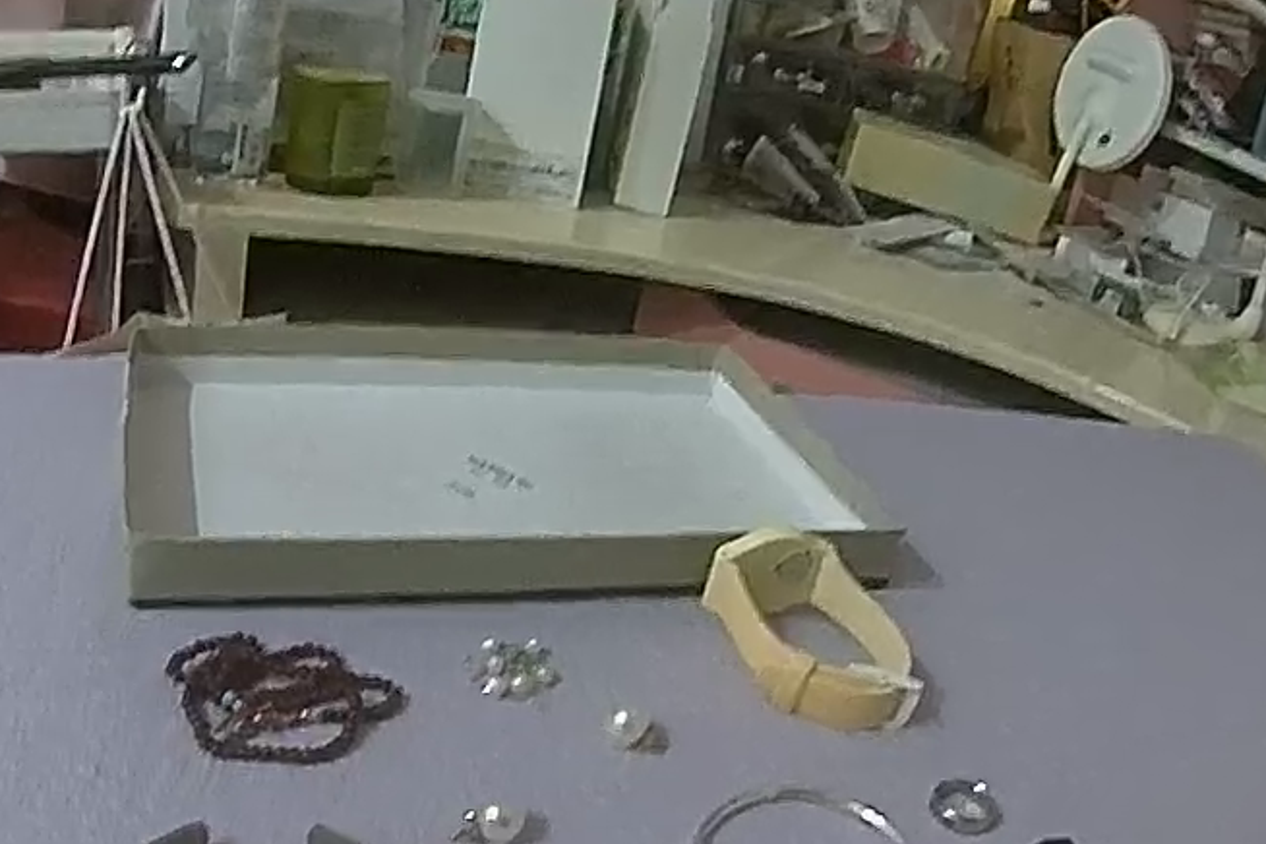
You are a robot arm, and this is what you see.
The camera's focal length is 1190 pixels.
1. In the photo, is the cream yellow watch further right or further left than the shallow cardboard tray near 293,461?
right
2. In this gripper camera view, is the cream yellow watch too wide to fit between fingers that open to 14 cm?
Nope.
